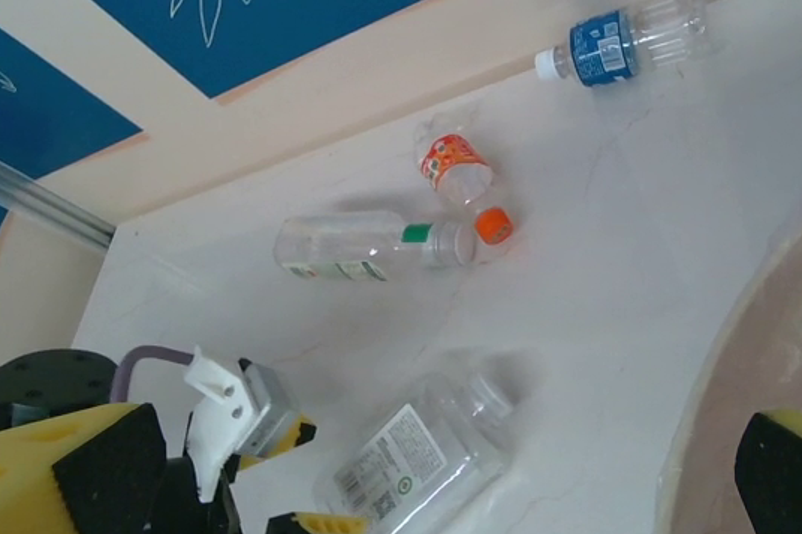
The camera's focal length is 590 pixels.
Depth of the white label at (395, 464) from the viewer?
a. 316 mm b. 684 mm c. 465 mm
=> c.
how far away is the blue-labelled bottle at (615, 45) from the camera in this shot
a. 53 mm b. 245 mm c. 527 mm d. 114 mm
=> c.
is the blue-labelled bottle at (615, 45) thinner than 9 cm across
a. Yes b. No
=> a.
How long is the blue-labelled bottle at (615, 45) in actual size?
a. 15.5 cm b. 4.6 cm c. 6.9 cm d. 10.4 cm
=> a.
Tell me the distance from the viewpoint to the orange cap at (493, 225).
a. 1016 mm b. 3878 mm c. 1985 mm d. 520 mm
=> d.
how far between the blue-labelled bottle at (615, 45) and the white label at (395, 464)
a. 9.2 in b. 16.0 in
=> b.
